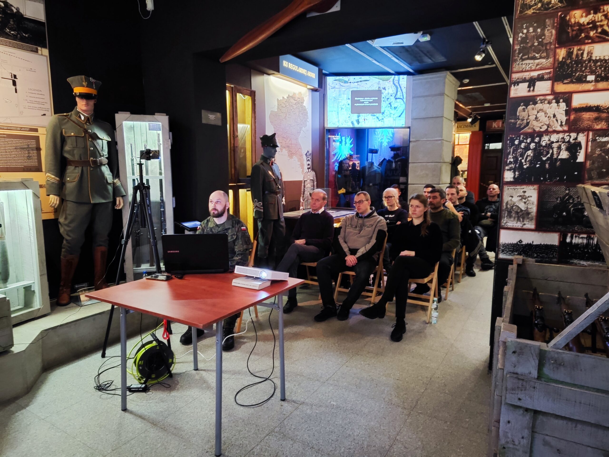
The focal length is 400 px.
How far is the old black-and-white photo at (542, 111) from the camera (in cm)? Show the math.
Endpoints: (507, 115), (568, 112)
Real size: about 39.6 cm
Size in pixels = sqrt((568 - 507)^2 + (115 - 112)^2) = 61 px
Distance from the camera = focal length * real size / size in pixels = 400 * 39.6 / 61 = 259.7 cm
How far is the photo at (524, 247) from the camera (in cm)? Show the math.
Endpoints: (498, 243), (558, 248)
Real size: about 40.1 cm
Size in pixels = sqrt((558 - 498)^2 + (248 - 243)^2) = 60 px
Distance from the camera = focal length * real size / size in pixels = 400 * 40.1 / 60 = 267.3 cm
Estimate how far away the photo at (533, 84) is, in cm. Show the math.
Endpoints: (510, 85), (551, 81)
Real size: about 26.7 cm
Size in pixels = sqrt((551 - 510)^2 + (85 - 81)^2) = 41 px
Distance from the camera = focal length * real size / size in pixels = 400 * 26.7 / 41 = 260.5 cm
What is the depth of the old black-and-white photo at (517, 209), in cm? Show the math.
Endpoints: (519, 184), (519, 227)
Real size: about 28.4 cm
Size in pixels = 227 - 184 = 43 px
Distance from the camera = focal length * real size / size in pixels = 400 * 28.4 / 43 = 264.2 cm
